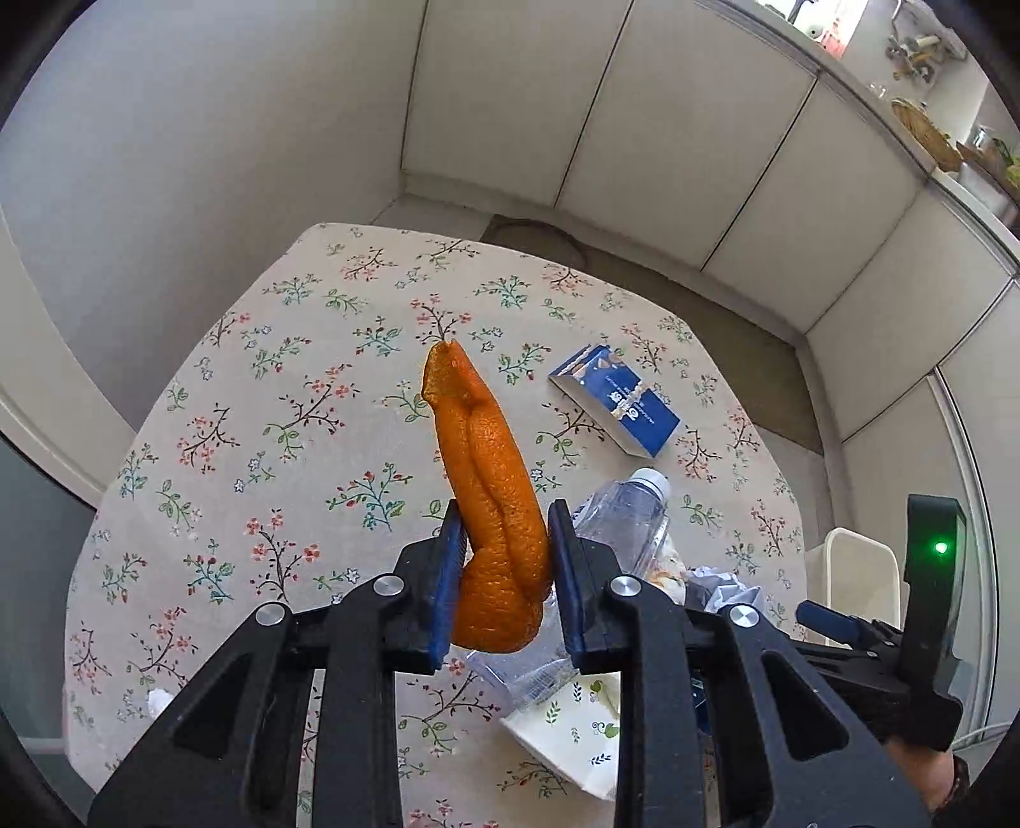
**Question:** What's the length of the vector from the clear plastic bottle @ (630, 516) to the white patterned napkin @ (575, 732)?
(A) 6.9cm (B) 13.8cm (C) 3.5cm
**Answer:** B

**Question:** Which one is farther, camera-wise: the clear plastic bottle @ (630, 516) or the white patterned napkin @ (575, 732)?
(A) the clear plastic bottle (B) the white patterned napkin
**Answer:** A

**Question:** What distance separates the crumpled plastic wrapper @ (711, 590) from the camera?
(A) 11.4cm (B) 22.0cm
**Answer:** B

